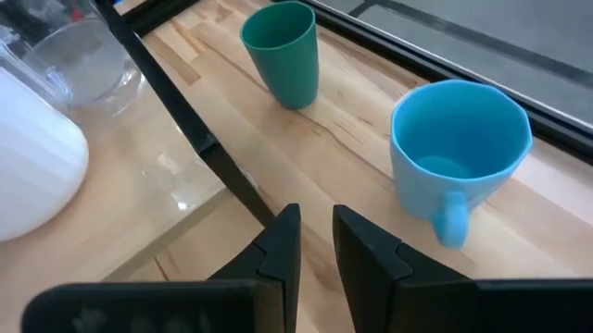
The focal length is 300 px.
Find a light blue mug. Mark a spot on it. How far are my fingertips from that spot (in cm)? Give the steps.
Where the fingertips would meet: at (324, 216), depth ≈ 10.9 cm
Light blue mug: at (460, 147), depth ≈ 26.5 cm
Forward = object depth − fingertip depth = 26.5 − 10.9 = 15.6 cm
Right of the fingertips ≈ 13.5 cm
Down from the fingertips ≈ -3.3 cm
Distance = √(forward² + right² + down²) = √(15.6² + 13.5² + (-3.3)²) = 20.9 cm
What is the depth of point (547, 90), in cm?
124.7
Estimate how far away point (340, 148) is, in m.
0.332
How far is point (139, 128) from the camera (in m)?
0.201
